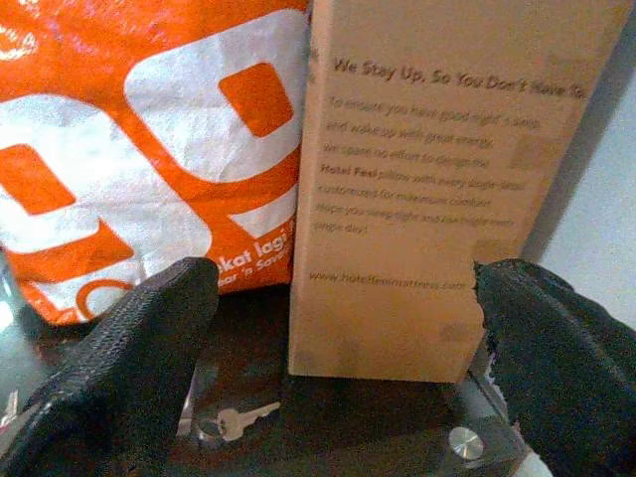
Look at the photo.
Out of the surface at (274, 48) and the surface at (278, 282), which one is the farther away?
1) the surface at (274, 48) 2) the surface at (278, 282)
2

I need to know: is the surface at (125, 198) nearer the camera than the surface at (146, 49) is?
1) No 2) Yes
1

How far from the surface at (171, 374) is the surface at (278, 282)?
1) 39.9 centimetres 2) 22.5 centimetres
1

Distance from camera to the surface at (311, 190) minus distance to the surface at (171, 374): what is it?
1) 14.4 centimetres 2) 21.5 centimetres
2

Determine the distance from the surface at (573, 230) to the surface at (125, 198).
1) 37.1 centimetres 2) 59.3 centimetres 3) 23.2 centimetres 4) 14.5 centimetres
1

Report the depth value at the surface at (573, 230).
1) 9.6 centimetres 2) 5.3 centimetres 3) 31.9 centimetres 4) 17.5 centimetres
3

